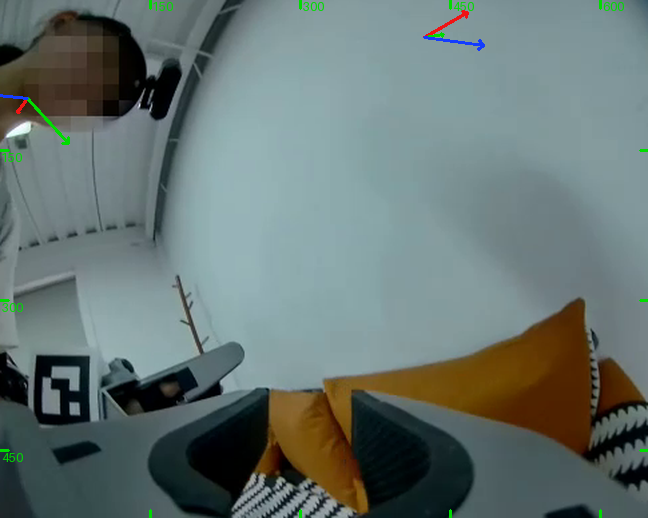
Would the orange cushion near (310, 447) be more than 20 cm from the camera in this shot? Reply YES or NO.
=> YES
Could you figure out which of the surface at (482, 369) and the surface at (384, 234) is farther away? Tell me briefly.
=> The surface at (384, 234), it's more distant.
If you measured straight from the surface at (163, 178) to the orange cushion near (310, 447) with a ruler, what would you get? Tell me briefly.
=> Close to 240.0 cm.
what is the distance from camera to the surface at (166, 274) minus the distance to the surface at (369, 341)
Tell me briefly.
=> By about 136.7 cm.
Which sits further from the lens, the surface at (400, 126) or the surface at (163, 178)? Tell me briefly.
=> Looks like the surface at (163, 178).
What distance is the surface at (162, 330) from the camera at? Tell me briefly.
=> 160.2 cm.
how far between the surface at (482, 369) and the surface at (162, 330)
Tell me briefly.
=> Estimated: 239.7 cm.
